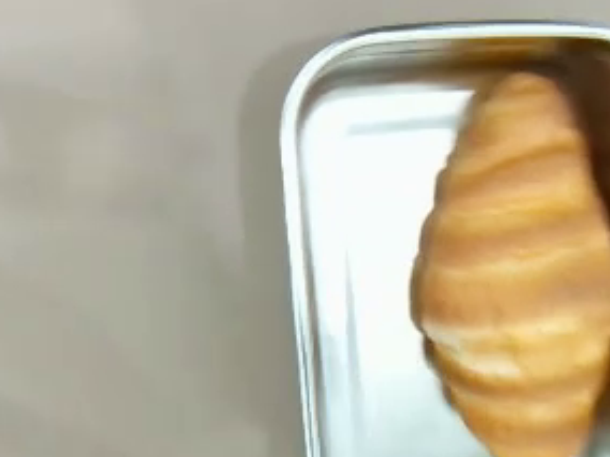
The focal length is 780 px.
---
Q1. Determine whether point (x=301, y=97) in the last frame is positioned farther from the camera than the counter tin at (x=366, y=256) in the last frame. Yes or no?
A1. no

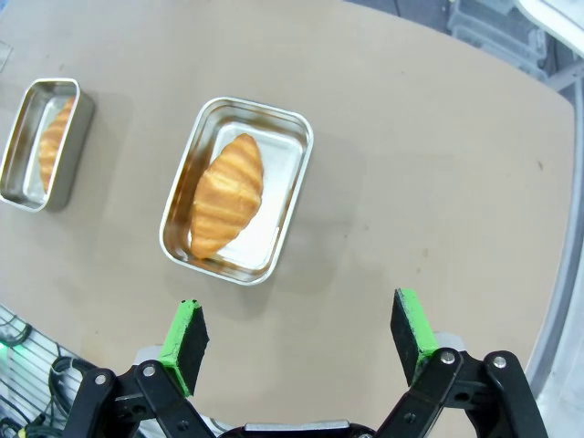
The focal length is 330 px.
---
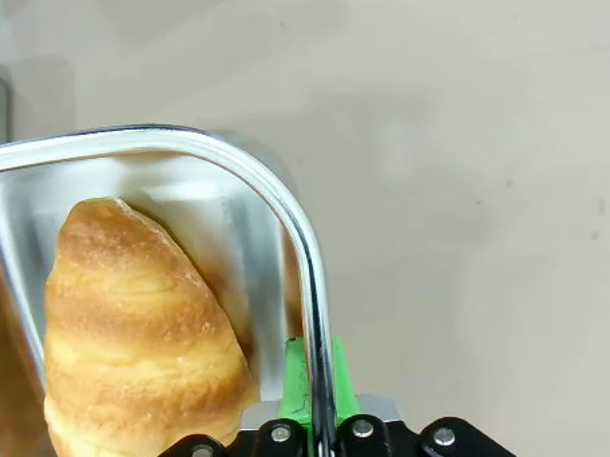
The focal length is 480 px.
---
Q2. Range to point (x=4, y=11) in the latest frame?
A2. 34.0 centimeters

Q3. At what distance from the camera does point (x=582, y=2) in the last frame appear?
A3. 29.6 centimeters

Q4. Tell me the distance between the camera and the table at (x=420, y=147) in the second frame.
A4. 38.0 centimeters

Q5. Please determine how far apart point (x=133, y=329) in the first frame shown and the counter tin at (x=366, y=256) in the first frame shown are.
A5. 8.6 centimeters

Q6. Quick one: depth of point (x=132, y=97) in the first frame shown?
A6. 26.0 centimeters

